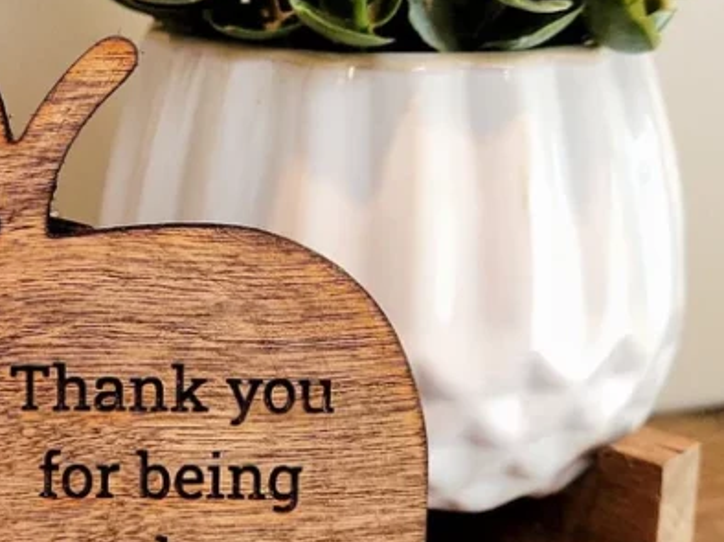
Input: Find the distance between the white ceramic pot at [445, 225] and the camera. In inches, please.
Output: 13.5 inches.
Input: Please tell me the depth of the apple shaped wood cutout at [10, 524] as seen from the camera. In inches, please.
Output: 12.3 inches.
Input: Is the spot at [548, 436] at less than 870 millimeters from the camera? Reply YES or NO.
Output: YES.
